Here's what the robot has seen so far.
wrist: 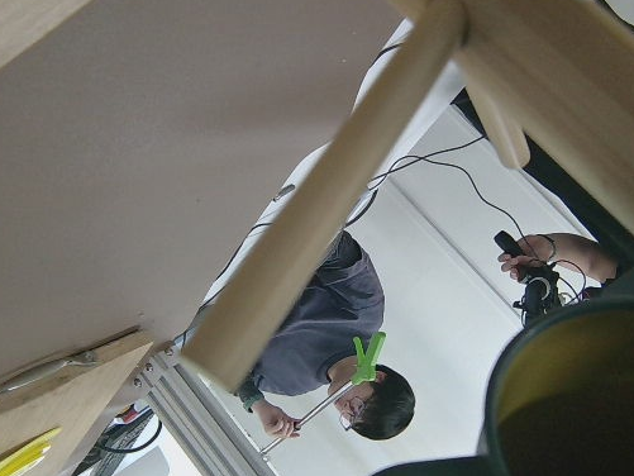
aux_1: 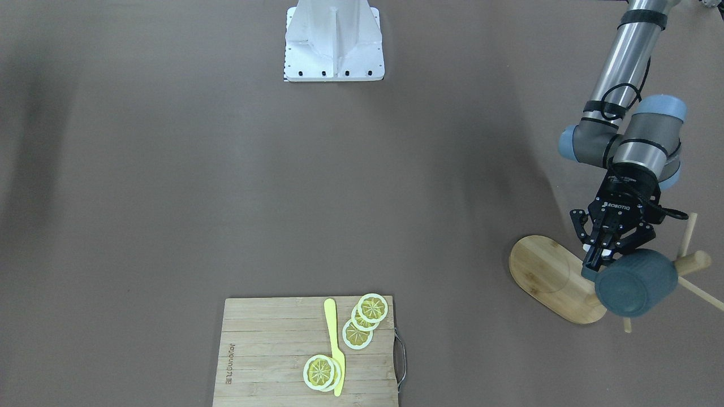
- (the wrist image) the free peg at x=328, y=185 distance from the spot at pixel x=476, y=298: 249 cm.
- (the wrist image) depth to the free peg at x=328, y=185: 10 cm.
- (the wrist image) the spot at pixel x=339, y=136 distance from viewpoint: 11 cm.
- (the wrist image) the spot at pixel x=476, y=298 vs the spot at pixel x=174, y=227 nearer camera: The spot at pixel x=174, y=227.
